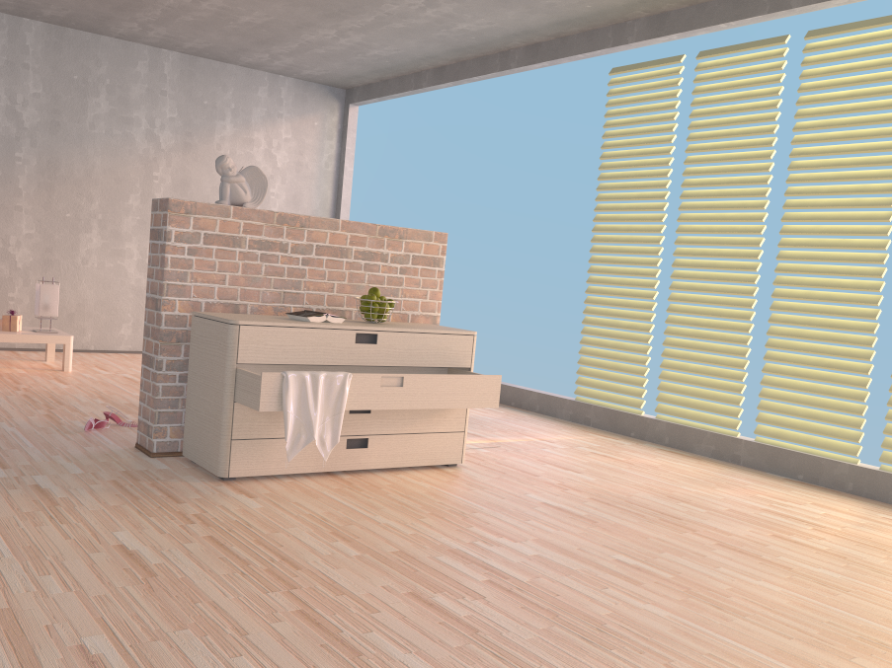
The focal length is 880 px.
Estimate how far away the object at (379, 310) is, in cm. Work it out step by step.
Endpoints: (358, 306), (394, 306)
Actual span ≈ 15.8 cm
Span in the image = 394 - 358 = 36 px
Depth = focal length × actual span / span in the image = 880 × 15.8 / 36 = 386.2 cm
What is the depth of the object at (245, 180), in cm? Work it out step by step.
Endpoints: (226, 155), (226, 205)
Actual span ≈ 21.4 cm
Span in the image = 205 - 155 = 50 px
Depth = focal length × actual span / span in the image = 880 × 21.4 / 50 = 376.6 cm
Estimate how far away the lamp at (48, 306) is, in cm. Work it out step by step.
Endpoints: (47, 281), (45, 332)
Actual span ≈ 34.9 cm
Span in the image = √((47 - 45)² + (332 - 281)²) = 51 px
Depth = focal length × actual span / span in the image = 880 × 34.9 / 51 = 602.2 cm
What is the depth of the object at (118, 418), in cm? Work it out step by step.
Endpoints: (103, 410), (137, 425)
Actual span ≈ 17.9 cm
Span in the image = √((137 - 103)² + (425 - 410)²) = 37 px
Depth = focal length × actual span / span in the image = 880 × 17.9 / 37 = 425.7 cm
